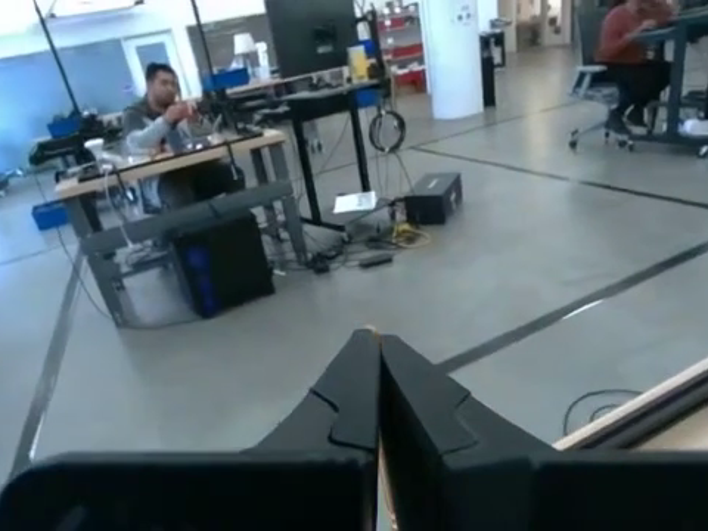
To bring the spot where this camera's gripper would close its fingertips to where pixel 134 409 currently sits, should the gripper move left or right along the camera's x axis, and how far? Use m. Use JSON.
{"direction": "left", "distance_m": 0.922}

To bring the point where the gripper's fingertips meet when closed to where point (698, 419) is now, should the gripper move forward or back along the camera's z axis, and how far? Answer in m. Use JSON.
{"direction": "forward", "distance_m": 0.336}

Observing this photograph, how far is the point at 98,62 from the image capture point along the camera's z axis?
4807mm

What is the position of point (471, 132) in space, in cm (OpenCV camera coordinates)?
(127.1, -145.6, 528.3)

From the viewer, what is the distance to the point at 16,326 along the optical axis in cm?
281.4

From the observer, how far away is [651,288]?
2.141 metres

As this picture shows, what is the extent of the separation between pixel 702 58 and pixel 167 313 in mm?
4241

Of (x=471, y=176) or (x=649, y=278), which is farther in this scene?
(x=471, y=176)

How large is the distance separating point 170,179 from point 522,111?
4360 mm

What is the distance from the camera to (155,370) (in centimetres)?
216.5

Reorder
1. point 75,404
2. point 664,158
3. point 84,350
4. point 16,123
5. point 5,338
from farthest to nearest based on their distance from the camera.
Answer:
point 16,123 > point 664,158 > point 5,338 > point 84,350 > point 75,404

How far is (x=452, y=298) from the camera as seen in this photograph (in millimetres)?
2341

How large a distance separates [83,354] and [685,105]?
4.482 metres

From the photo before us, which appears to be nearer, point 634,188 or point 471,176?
point 634,188

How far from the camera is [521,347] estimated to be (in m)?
1.918

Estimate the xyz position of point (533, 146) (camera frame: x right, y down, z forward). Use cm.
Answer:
(160.4, -106.7, 437.0)

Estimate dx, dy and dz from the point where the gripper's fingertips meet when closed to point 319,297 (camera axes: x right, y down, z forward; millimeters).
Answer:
(-195, 150, 2462)

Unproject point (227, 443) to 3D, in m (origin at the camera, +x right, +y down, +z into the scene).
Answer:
(-0.455, 0.639, 1.688)

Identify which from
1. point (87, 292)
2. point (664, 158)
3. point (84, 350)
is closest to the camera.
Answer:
point (84, 350)

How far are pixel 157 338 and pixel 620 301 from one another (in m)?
2.199

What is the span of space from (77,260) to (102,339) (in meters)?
1.543

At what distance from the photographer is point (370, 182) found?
3.807m

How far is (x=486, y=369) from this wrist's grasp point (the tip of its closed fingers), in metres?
1.832

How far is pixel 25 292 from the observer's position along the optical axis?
10.738 ft

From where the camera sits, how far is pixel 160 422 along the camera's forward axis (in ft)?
6.043

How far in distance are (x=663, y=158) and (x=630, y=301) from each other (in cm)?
204.6
